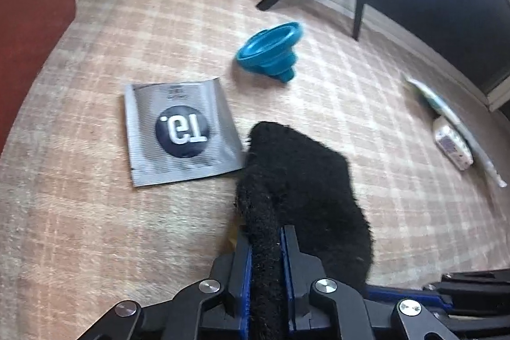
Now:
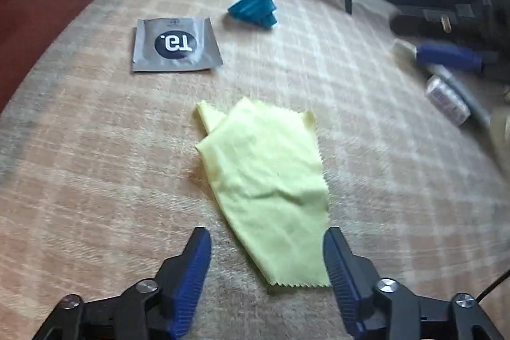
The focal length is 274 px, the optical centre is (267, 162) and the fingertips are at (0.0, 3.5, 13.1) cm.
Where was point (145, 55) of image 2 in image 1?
[146, 154]
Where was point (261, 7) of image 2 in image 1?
[281, 61]
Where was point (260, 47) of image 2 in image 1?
[281, 114]
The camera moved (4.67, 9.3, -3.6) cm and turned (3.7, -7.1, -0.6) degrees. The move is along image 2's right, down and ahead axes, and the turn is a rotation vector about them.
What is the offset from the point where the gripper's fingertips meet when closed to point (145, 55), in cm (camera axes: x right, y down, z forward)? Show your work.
In image 1: (146, 154)
Lens distortion: too large to triangulate
Depth ≈ 19.8 cm
Right of the camera ≈ -10.0 cm
Down from the camera ≈ -8.9 cm
From the fingertips = (right, down, depth) − fingertips = (-10.0, -8.9, 19.8) − (0.0, 3.5, 13.1) = (-10.0, -12.4, 6.7) cm
If I closed now, would that point be between the fingertips? no
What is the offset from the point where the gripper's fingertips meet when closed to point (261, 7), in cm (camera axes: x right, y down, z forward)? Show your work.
In image 1: (281, 61)
Lens distortion: too large to triangulate
Depth ≈ 25.7 cm
Right of the camera ≈ -0.6 cm
Down from the camera ≈ -16.4 cm
From the fingertips = (right, down, depth) − fingertips = (-0.6, -16.4, 25.7) − (0.0, 3.5, 13.1) = (-0.6, -19.9, 12.6) cm
If I closed now, would that point be between the fingertips? no
